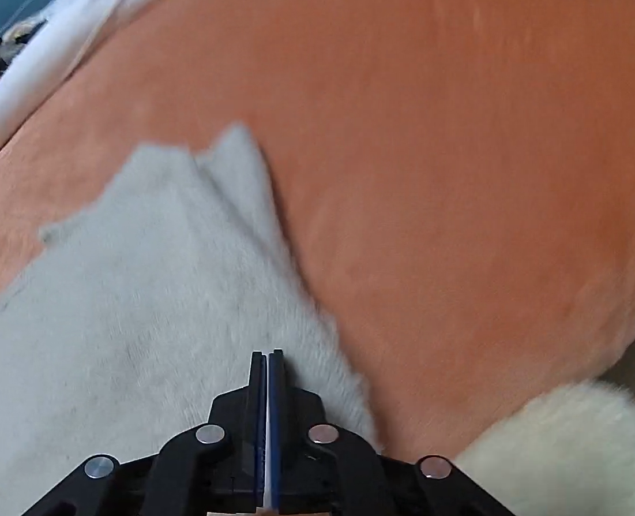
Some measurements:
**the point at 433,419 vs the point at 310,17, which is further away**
I'd go with the point at 310,17.

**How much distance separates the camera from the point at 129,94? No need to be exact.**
Roughly 39 centimetres.

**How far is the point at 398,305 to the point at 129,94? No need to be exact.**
43 centimetres

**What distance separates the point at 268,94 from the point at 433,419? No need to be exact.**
Around 25 centimetres.

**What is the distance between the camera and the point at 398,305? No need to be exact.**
Somewhere near 15 centimetres.

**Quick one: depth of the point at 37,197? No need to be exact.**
I'd say 35 centimetres.

